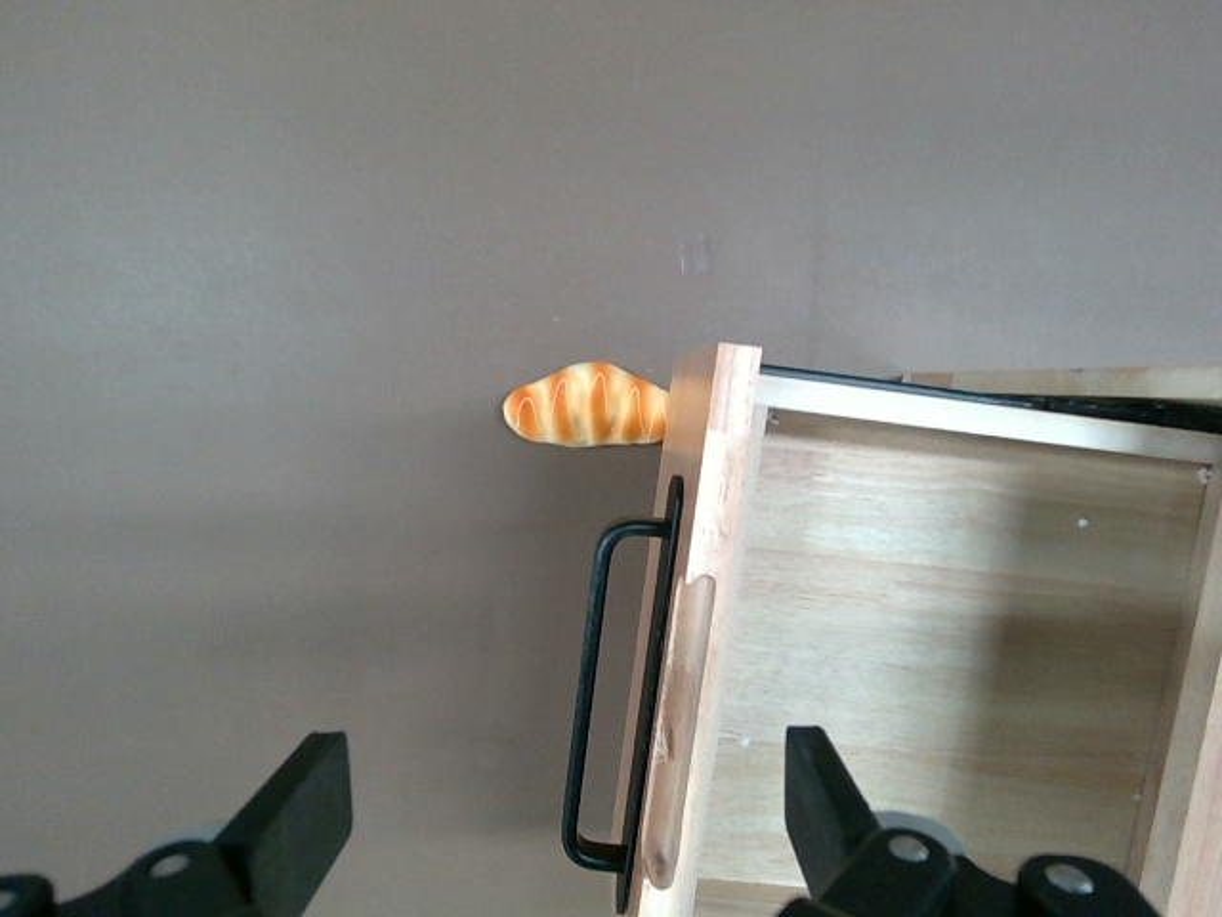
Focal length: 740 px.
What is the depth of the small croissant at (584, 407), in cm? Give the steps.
Real size ≈ 6.0 cm
Endpoints: (583, 364), (586, 446)
Size in the image = √((586 − 583)² + (446 − 364)²) = 82 px
Distance from the camera = focal length × real size / size in the image = 740 × 6.0 / 82 = 54.1 cm
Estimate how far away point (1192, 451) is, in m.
0.308
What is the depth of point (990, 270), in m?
0.580
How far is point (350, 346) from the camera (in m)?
0.564
